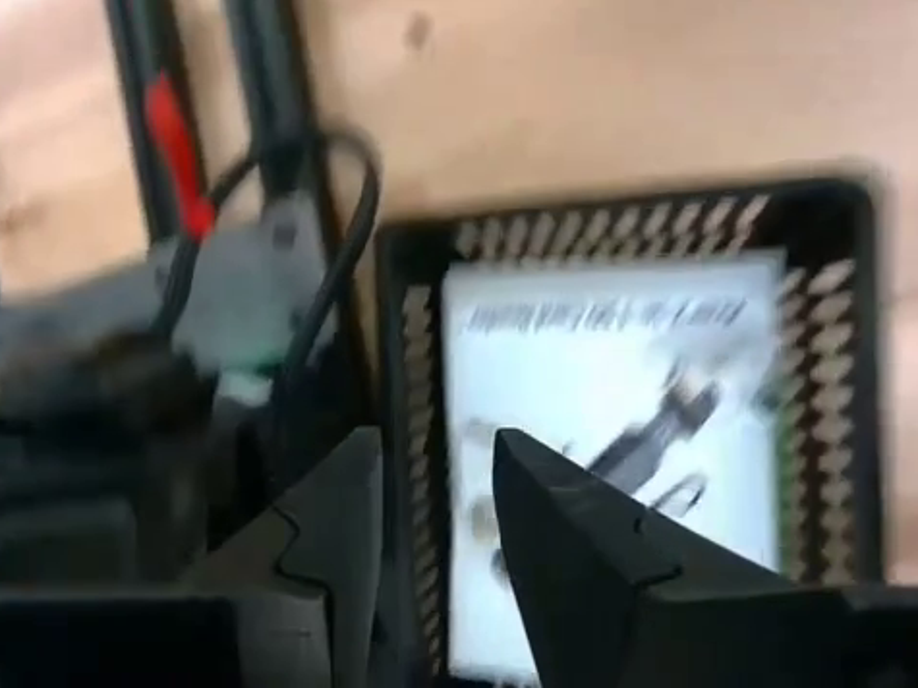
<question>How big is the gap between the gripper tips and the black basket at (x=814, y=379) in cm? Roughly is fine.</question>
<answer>The gap is 14 cm.</answer>
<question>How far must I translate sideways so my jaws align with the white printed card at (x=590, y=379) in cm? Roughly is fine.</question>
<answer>Maybe 6 cm to the right.</answer>
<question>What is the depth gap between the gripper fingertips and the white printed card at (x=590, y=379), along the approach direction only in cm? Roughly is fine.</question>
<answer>Around 9 cm forward.</answer>
